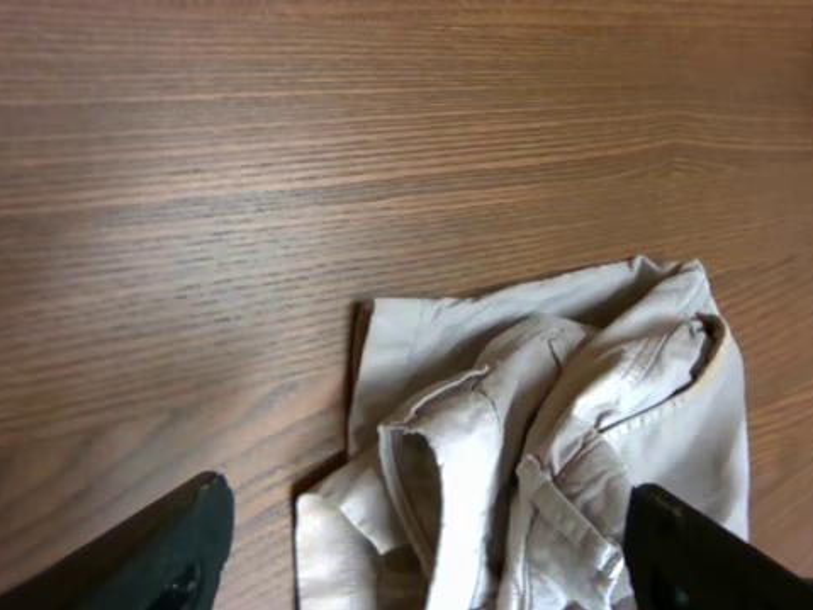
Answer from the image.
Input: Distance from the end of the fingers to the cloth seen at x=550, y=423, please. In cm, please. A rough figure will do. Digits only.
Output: 21
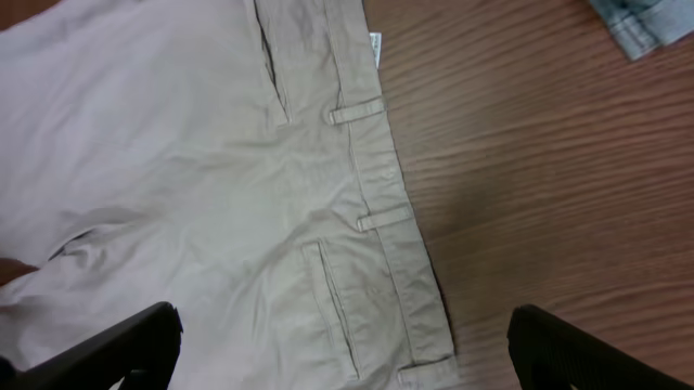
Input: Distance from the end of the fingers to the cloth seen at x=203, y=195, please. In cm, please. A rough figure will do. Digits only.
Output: 33
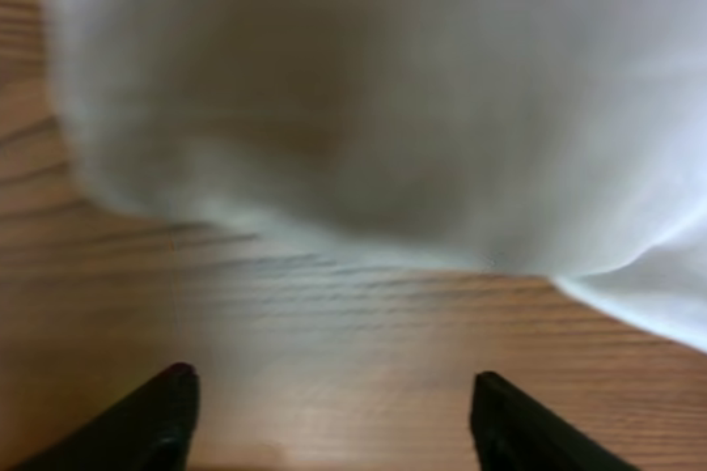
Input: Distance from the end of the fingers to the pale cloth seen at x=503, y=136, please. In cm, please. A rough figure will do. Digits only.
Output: 9
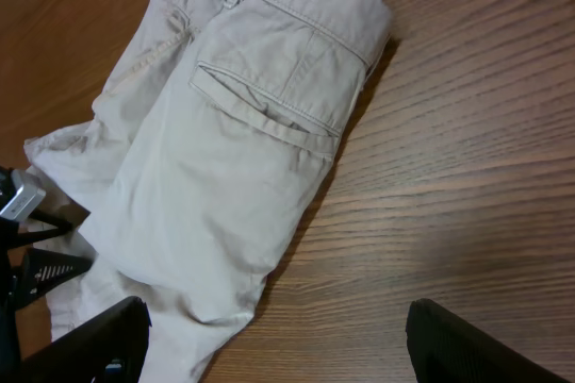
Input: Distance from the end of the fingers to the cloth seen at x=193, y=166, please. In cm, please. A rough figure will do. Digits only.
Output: 19
